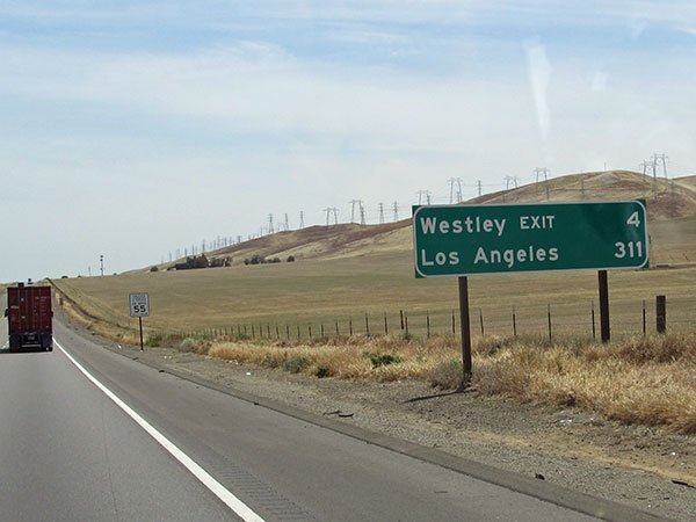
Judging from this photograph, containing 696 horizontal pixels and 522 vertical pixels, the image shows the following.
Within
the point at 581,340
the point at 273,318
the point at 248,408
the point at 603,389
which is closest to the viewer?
the point at 603,389

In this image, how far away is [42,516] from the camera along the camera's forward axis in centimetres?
734

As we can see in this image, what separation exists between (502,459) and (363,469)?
160cm

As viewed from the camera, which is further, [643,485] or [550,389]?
[550,389]

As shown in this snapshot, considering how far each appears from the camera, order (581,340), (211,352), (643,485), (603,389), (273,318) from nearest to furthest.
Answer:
(643,485), (603,389), (581,340), (211,352), (273,318)

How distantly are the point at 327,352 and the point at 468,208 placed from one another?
6.96m

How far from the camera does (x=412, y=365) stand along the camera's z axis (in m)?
17.3

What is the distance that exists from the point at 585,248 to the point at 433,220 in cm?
312

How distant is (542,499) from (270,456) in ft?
12.1

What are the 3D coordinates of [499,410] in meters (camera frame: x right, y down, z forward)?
(2.31, 2.27, 12.70)

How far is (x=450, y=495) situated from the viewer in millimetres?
7613

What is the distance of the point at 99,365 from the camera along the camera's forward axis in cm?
2844

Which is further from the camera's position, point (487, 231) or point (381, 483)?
point (487, 231)

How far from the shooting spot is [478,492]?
25.3 ft

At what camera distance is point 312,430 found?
38.9 ft

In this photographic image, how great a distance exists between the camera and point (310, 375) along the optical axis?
20266 mm

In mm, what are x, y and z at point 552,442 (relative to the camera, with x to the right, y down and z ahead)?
(2512, 2227, 10227)

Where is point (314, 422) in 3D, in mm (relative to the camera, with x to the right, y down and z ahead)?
(-500, 2449, 12617)

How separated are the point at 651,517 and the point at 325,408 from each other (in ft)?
27.0

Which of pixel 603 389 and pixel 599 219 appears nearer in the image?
pixel 603 389

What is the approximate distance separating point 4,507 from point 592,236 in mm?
12301

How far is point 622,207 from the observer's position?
16.6m

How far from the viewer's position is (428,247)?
1614 centimetres
